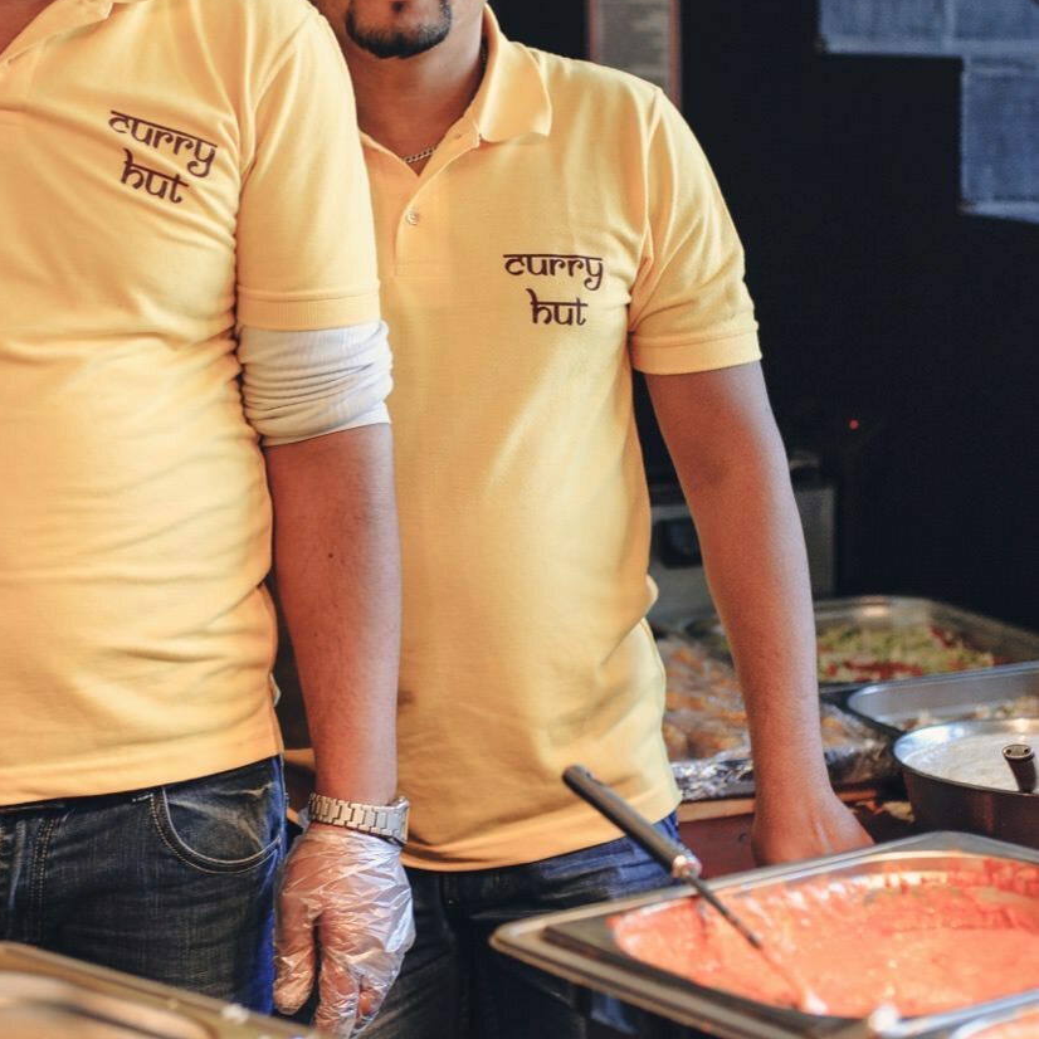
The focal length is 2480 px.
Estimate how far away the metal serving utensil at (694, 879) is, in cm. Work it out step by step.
Edge pixels: (562, 772), (789, 976)
Actual size ≈ 18.4 cm
Size in pixels = sqrt((789 - 562)^2 + (976 - 772)^2) = 305 px
Distance = focal length * actual size / size in pixels = 2480 * 18.4 / 305 = 149.6 cm
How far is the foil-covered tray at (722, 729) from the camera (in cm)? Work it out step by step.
Edge pixels: (664, 742), (889, 742)
Actual size ≈ 25.8 cm
Size in pixels = 889 - 664 = 225 px
Distance = focal length * actual size / size in pixels = 2480 * 25.8 / 225 = 284.4 cm
